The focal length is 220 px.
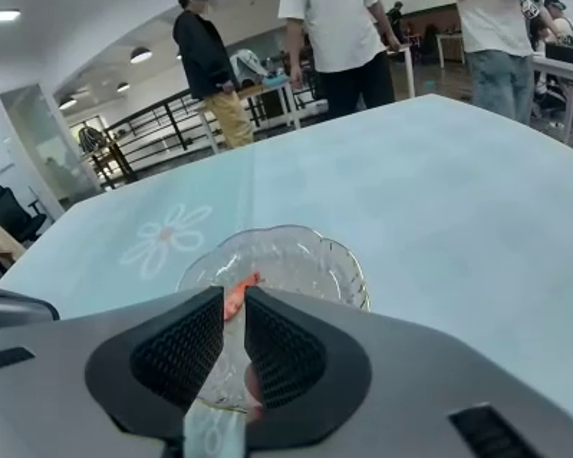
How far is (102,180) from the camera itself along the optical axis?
300.1 cm

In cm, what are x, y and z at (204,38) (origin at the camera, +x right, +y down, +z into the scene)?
(-46.2, -116.5, 94.7)

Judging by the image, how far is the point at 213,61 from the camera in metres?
1.018

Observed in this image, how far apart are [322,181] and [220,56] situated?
1.349 m

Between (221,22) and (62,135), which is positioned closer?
(62,135)

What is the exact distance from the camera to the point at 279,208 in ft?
0.935

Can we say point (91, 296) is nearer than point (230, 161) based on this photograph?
Yes

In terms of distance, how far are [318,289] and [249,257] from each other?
7.4 centimetres

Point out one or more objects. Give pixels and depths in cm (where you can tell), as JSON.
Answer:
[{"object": "shrimp", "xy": [243, 287]}, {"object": "plate", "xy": [325, 260], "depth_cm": 18.9}]

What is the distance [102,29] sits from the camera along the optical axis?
1387 millimetres

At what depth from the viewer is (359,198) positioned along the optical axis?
0.850 feet

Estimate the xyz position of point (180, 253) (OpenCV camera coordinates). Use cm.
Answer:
(-13.4, 3.6, 26.3)

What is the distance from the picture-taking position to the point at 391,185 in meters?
0.260

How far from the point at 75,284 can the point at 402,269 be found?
16.79 inches

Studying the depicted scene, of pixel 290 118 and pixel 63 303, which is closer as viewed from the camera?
pixel 63 303

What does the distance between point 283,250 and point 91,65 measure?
394.5cm

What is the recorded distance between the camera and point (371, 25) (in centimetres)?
82.8

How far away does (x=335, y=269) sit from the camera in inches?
7.11
